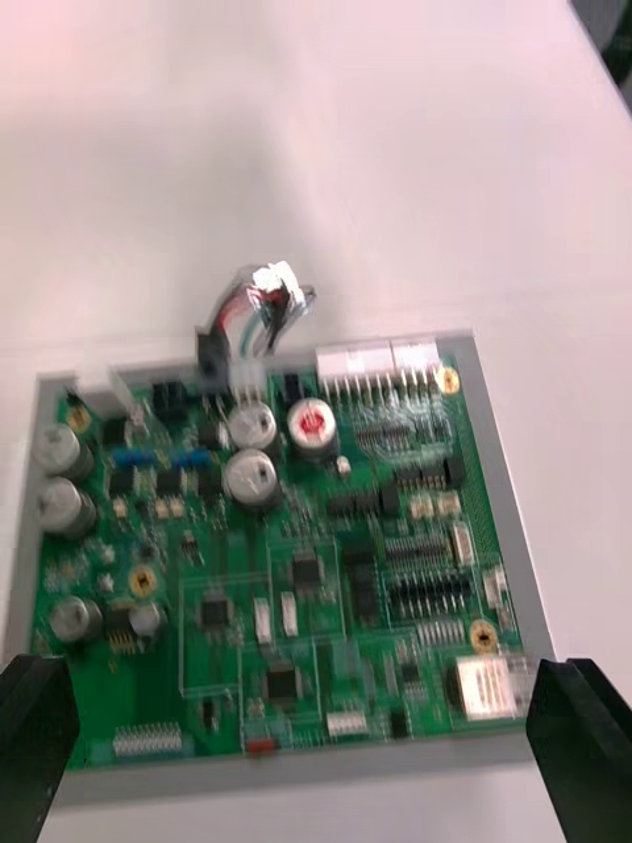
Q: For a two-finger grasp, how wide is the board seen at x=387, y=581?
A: 17.4 centimetres
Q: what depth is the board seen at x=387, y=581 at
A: 18.8 centimetres
